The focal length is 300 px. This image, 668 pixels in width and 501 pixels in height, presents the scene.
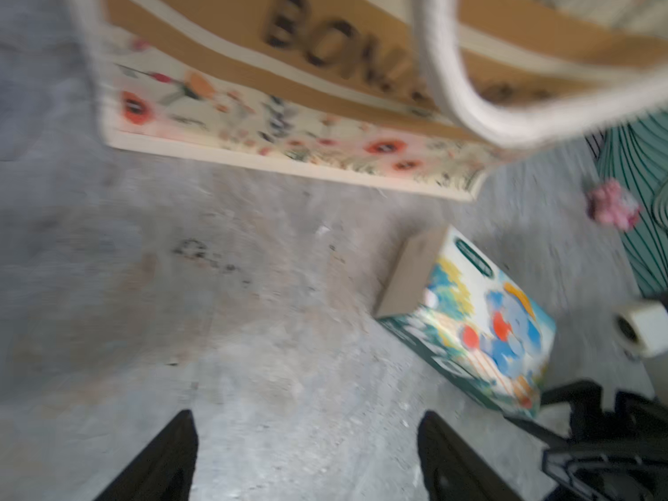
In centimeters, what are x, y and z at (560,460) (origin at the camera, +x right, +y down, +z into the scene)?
(15.4, 13.5, 22.0)

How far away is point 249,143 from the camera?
220 millimetres

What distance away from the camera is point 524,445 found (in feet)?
1.06

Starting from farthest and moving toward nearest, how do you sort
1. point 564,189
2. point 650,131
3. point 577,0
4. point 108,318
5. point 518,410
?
point 650,131 > point 564,189 > point 518,410 > point 108,318 > point 577,0

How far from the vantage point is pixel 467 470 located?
0.235 ft

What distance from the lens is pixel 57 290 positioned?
0.555 ft

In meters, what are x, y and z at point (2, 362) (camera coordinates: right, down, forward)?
(-0.187, 0.059, 0.151)

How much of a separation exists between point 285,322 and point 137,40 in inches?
7.31

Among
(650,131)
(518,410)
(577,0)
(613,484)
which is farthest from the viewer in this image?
(650,131)

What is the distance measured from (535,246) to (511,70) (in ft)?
1.10

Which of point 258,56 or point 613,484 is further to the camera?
point 613,484

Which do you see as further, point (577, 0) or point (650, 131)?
point (650, 131)

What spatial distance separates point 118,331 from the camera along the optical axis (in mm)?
180

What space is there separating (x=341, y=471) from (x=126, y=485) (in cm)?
20.9

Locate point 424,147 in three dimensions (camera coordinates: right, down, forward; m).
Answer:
(0.070, -0.077, 0.247)

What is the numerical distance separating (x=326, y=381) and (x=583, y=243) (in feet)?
1.49

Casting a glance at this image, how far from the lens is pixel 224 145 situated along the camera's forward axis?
0.22 m

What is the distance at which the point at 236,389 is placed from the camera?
20.7 cm

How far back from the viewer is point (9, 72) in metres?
0.18

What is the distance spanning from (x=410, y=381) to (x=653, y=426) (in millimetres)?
181

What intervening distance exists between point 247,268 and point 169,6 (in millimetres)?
155

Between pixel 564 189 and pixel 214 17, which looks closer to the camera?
pixel 214 17

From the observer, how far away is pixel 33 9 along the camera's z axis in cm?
19.5
